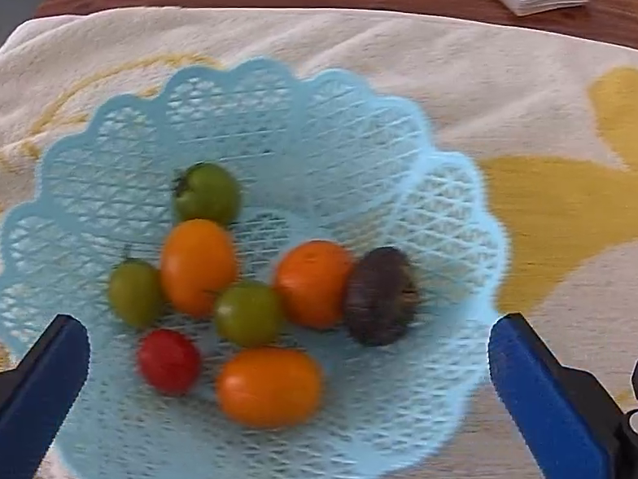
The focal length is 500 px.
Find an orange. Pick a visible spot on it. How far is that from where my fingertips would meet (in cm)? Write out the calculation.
Where the fingertips would meet: pixel (283, 310), depth ≈ 13.1 cm
Orange: pixel (197, 262), depth ≈ 21.0 cm
Ahead = object depth - fingertip depth = 21.0 - 13.1 = 7.9 cm
Right of the fingertips ≈ -3.7 cm
Down from the fingertips ≈ 0.1 cm
Distance = √(ahead² + right² + down²) = √(7.9² + (-3.7)² + 0.1²) = 8.7 cm
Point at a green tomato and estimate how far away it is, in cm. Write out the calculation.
Location: (206, 192)
Edges: (173, 189), (240, 197)
Size in pixels = √((240 - 173)² + (197 - 189)²) = 67 px
Real size ≈ 3.3 cm
Distance from the camera = focal length · real size / size in pixels = 500 · 3.3 / 67 = 24.6 cm
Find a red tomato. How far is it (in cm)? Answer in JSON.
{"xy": [169, 361], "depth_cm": 19.3}
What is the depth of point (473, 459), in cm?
18.0
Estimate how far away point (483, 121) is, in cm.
29.3
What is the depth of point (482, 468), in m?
0.178
